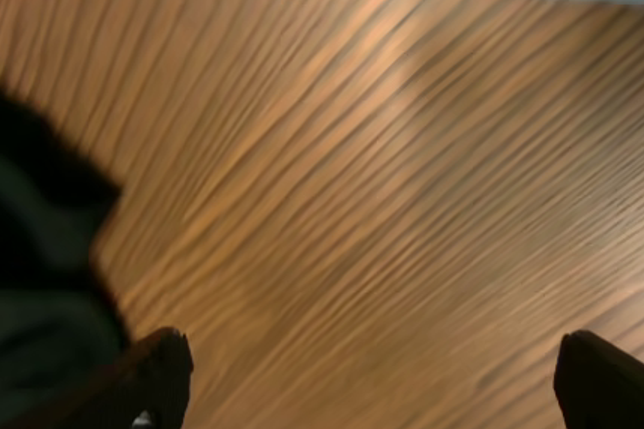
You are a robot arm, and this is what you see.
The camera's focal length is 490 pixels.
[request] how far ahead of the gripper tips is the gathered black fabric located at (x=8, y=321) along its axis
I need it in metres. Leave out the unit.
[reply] 0.151
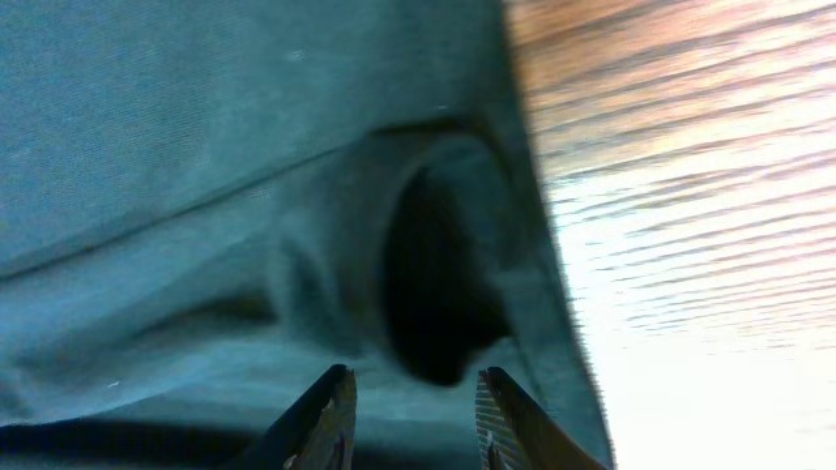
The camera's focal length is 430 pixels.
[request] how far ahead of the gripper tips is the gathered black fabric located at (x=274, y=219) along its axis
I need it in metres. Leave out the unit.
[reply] 0.040
